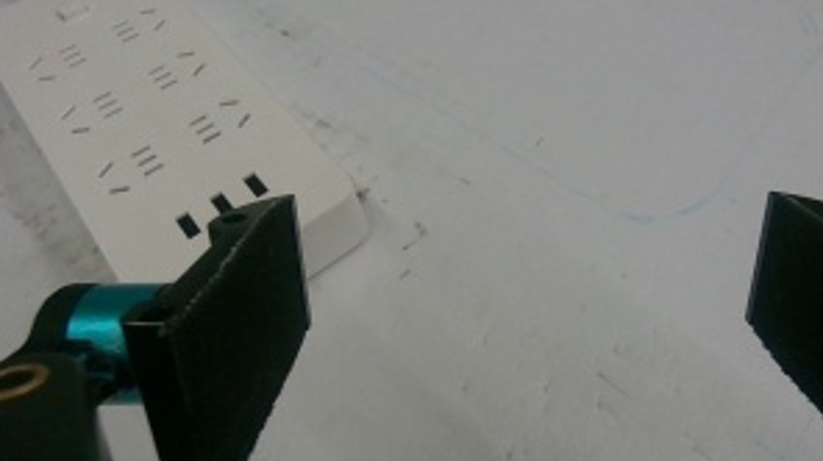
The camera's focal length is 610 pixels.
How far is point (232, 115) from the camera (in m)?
0.248
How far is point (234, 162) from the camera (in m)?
0.233
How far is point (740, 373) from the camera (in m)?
0.211
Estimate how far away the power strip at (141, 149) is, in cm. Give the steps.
Actual span ≈ 8.5 cm
Opposite edges: (68, 193), (257, 81)
Span in pixels = √((257 - 68)² + (193 - 81)²) = 220 px
Distance from the camera = focal length · actual span / span in pixels = 610 · 8.5 / 220 = 23.6 cm
